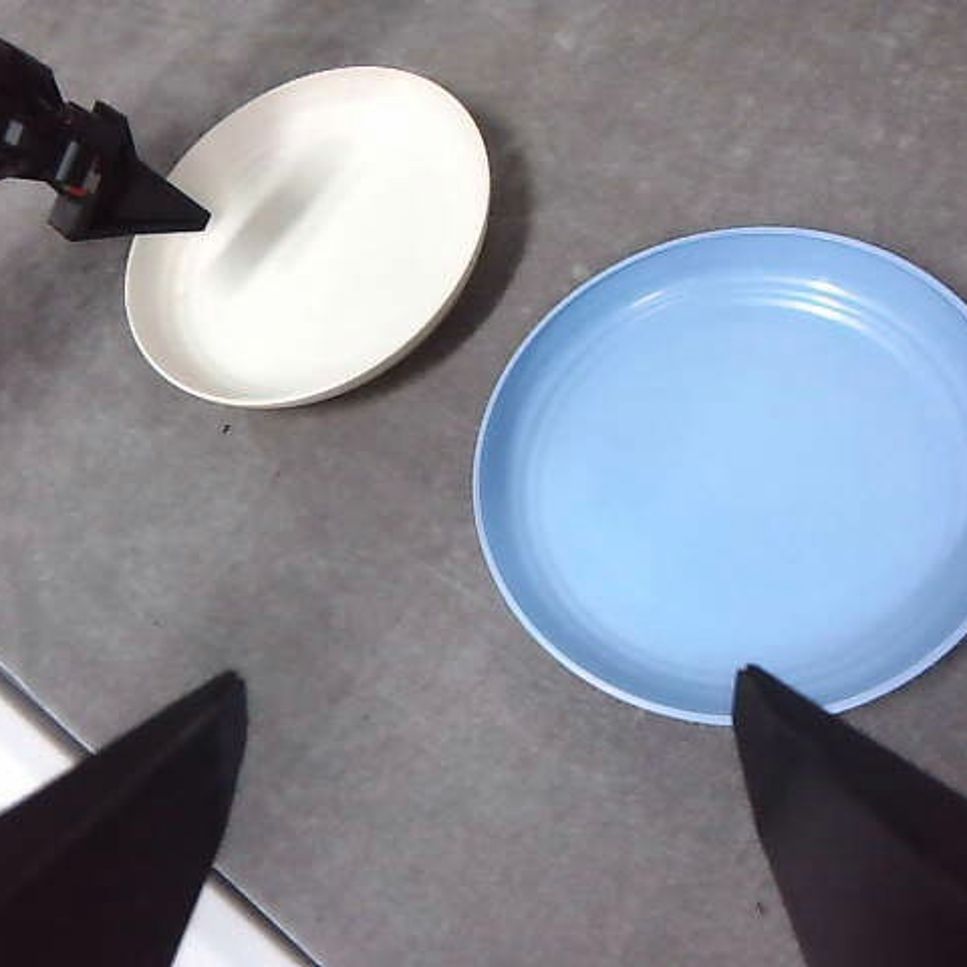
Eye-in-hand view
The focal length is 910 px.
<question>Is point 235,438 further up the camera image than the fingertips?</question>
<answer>yes</answer>
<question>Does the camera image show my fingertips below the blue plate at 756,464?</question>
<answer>yes</answer>
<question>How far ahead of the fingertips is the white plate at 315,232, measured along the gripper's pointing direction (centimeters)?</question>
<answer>38.9</answer>
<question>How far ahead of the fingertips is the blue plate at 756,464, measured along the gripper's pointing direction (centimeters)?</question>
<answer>22.9</answer>
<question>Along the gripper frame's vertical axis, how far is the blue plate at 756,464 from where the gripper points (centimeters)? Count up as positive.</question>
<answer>-5.0</answer>
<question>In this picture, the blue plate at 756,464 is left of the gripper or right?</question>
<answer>right</answer>
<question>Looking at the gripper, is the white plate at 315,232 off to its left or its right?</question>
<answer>left</answer>
